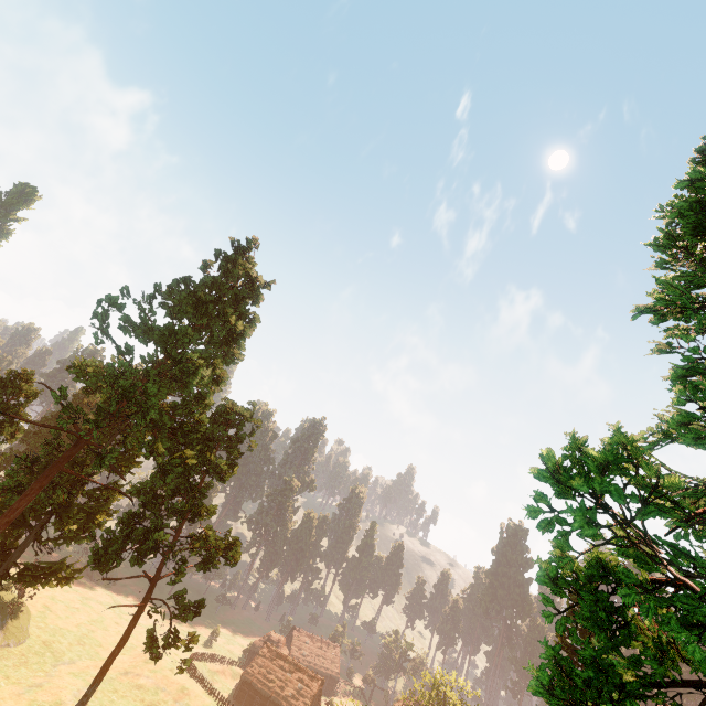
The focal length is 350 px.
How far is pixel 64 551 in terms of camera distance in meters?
78.9

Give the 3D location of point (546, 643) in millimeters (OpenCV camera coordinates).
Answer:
(2168, 3255, 3953)

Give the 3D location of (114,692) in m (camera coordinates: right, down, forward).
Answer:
(-29.49, 41.89, 43.59)

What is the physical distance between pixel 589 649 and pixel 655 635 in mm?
704

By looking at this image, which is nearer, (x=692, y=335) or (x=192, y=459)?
(x=692, y=335)

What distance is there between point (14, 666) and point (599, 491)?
65602 millimetres

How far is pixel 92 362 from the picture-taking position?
31156 millimetres

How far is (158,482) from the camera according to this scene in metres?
26.9

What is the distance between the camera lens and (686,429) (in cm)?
443

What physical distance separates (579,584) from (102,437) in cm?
4294

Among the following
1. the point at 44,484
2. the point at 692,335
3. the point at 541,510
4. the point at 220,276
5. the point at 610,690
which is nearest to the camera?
the point at 541,510

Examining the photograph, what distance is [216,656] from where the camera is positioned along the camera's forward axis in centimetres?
6756

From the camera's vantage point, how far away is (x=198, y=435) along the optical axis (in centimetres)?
2911

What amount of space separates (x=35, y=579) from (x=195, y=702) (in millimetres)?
32927

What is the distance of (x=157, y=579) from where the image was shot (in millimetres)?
28391

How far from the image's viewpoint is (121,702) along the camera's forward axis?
139ft

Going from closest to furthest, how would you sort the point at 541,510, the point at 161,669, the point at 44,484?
the point at 541,510
the point at 44,484
the point at 161,669

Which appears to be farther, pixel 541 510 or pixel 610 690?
pixel 610 690

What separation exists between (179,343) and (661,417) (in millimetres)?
28055

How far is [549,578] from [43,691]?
195 feet

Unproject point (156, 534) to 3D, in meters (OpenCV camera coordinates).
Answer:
(-13.65, 12.58, 24.47)

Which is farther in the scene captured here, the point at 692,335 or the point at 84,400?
the point at 84,400

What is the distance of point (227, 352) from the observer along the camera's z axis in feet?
116
